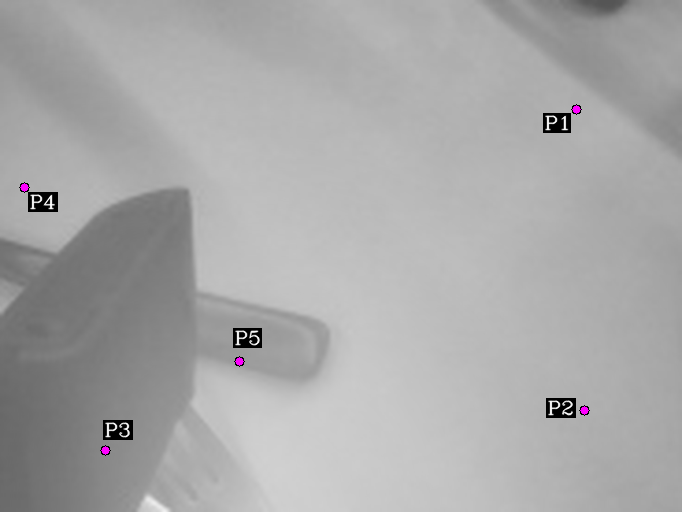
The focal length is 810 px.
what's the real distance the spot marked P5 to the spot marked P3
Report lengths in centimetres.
They're about 12.8 centimetres apart.

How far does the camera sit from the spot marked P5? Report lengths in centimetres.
That's 20.0 centimetres.

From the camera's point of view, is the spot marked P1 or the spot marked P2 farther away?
The spot marked P1 sits farther back.

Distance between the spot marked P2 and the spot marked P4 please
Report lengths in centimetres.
Estimated: 15.8 centimetres.

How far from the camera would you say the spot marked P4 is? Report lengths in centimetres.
Estimated at 22.1 centimetres.

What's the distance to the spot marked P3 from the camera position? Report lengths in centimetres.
Close to 7.3 centimetres.

